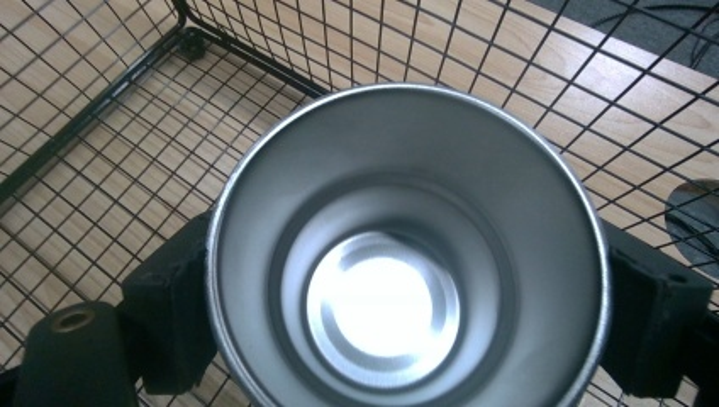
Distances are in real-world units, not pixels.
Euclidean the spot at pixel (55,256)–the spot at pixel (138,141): 2.5 inches
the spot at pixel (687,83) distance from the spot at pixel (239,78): 9.4 inches
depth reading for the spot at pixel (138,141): 7.3 inches
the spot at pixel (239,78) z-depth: 7.8 inches
